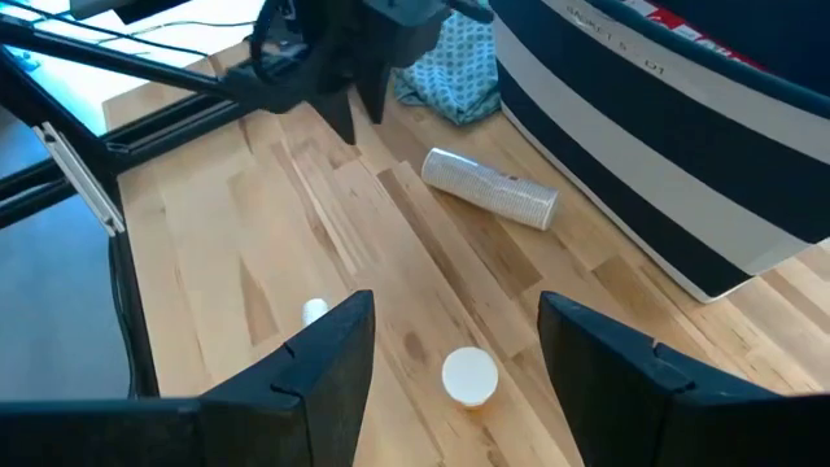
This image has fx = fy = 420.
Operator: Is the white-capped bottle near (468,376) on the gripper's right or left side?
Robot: Right
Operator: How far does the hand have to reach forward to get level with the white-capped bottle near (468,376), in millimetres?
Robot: Approximately 186 millimetres
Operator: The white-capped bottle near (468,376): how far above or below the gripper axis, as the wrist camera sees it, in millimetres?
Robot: Down 172 millimetres
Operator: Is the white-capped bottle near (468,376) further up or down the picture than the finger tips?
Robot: Down
